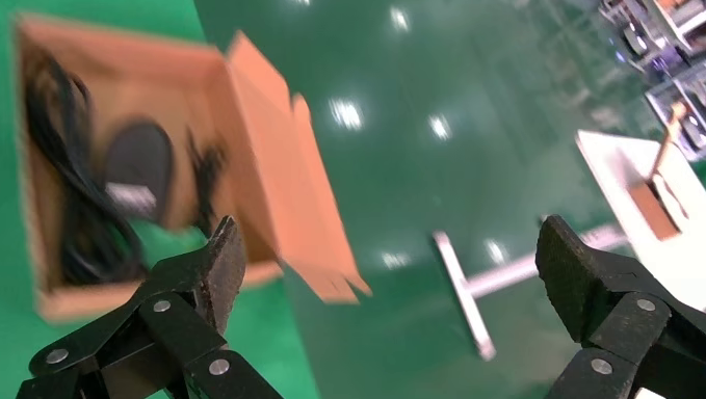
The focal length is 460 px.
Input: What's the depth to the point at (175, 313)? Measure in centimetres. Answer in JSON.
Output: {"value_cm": 9.6}
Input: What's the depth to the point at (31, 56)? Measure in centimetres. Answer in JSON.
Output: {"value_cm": 39.8}
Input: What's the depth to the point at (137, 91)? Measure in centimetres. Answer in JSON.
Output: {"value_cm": 46.6}
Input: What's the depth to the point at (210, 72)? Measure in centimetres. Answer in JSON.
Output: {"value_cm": 50.6}
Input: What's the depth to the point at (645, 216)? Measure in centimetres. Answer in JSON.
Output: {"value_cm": 126.6}
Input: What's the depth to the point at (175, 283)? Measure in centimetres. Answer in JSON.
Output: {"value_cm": 10.8}
